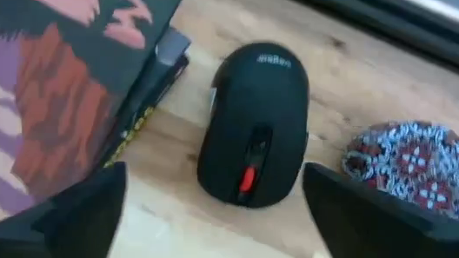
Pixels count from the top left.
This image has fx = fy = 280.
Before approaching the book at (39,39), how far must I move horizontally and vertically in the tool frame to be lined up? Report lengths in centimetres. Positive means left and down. 10.0, -4.7
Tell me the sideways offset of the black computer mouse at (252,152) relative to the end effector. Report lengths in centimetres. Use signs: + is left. -2.1
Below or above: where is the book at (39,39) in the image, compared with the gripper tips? above
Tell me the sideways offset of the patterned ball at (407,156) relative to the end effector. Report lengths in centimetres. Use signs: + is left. -10.4
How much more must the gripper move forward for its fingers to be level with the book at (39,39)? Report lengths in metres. 0.072
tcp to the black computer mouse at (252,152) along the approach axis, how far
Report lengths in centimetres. 5.1
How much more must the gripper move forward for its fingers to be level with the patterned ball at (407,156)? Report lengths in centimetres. 4.1
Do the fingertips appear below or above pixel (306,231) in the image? above
